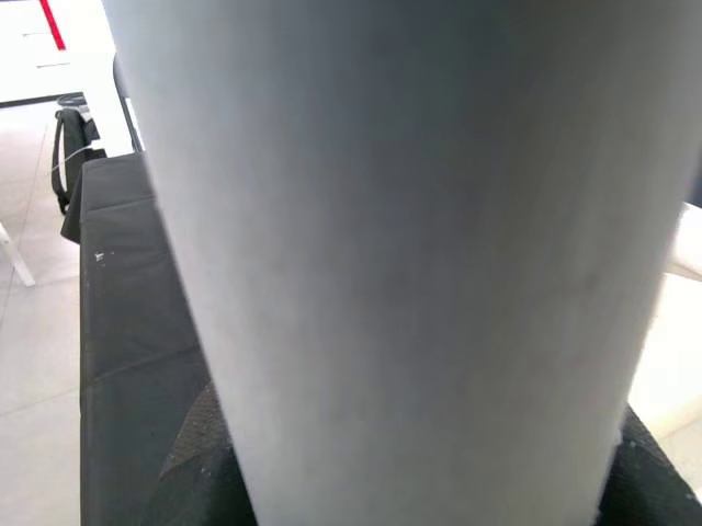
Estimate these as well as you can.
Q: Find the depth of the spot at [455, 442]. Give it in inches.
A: 2 in or so.
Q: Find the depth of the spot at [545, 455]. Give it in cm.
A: Roughly 6 cm from the viewpoint.
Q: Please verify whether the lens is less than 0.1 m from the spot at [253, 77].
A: Yes
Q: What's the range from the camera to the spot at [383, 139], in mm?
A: Approximately 40 mm.
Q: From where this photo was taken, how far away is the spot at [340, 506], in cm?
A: Close to 6 cm.
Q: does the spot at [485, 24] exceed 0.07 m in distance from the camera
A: No
